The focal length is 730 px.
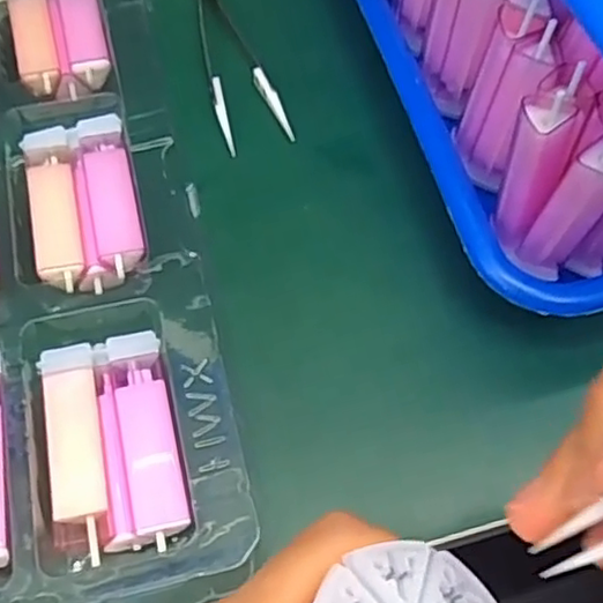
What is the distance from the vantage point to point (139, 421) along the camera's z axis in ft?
0.773

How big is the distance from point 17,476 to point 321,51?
228 millimetres

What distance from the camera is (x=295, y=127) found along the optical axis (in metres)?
0.316

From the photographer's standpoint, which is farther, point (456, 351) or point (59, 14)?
point (59, 14)

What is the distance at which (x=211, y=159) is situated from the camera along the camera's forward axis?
0.306 meters

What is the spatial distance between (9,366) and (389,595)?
0.490 ft

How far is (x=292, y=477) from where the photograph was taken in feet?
0.784

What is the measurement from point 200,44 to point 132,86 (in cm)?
4.1

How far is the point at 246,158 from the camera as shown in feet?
1.014

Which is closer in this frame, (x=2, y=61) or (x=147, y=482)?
(x=147, y=482)

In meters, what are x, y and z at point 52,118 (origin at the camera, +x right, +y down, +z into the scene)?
(-0.104, -0.077, 0.308)

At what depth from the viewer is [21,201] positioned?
0.278 meters

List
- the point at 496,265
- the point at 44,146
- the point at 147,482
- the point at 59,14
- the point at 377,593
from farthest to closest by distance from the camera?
the point at 59,14
the point at 44,146
the point at 496,265
the point at 147,482
the point at 377,593

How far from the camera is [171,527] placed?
222 millimetres

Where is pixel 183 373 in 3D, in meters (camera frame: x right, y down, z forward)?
(-0.038, 0.023, 0.233)

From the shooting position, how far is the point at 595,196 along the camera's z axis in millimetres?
231

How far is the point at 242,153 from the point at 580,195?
139 mm

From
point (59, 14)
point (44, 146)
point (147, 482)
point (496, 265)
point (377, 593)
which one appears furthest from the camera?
point (59, 14)

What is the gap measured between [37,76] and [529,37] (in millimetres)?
199

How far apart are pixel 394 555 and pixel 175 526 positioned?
0.090m

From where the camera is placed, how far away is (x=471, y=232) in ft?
0.862

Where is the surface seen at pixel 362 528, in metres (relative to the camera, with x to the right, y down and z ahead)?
(0.014, 0.053, 0.172)

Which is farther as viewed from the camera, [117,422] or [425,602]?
[117,422]
